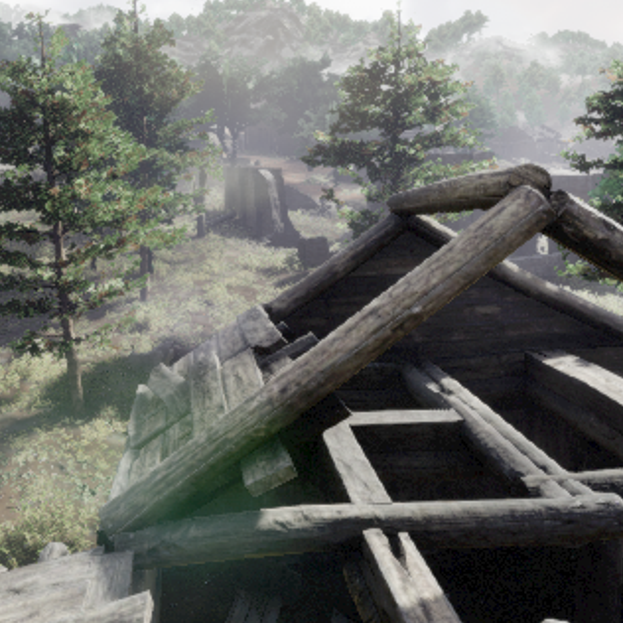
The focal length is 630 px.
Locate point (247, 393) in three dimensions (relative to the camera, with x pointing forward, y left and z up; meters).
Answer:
(7.32, 0.77, -0.91)

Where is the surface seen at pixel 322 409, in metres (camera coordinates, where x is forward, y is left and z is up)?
(6.40, -0.06, -0.92)

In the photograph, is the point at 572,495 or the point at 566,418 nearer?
the point at 572,495

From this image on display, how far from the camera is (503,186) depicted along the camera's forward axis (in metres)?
6.48

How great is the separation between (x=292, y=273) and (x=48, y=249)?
12924 millimetres

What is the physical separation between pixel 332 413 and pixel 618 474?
123 inches

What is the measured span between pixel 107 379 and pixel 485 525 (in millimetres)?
13565

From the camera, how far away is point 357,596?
616 cm

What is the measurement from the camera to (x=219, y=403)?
737 cm

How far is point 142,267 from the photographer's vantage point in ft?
85.3

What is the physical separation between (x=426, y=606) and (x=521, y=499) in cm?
193

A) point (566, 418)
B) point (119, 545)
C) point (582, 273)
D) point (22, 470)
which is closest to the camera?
point (119, 545)

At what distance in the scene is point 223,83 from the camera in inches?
2461

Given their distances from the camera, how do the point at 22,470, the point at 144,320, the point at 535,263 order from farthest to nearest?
1. the point at 535,263
2. the point at 144,320
3. the point at 22,470

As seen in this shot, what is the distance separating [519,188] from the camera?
6.31 metres

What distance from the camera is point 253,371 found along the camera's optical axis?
7745mm

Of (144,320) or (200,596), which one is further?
(144,320)

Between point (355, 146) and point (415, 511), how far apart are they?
1952cm

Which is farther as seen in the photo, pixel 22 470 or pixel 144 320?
pixel 144 320

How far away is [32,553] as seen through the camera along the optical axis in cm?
1156

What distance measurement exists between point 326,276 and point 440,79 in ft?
48.6

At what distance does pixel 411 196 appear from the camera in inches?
390

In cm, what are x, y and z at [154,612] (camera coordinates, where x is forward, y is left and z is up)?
(951, 235, -435)
